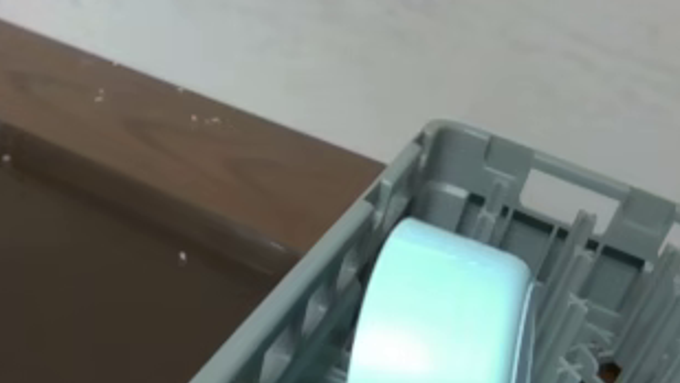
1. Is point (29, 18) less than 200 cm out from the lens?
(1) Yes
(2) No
1
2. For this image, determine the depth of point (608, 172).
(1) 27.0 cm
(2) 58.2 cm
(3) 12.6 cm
2
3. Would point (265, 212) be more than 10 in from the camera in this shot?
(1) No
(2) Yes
2
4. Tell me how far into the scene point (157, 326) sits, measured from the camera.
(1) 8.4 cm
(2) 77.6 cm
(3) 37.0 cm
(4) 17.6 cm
3
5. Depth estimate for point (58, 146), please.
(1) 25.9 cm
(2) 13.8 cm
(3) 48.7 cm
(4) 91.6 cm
3
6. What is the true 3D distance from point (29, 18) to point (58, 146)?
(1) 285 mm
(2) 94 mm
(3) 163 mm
1
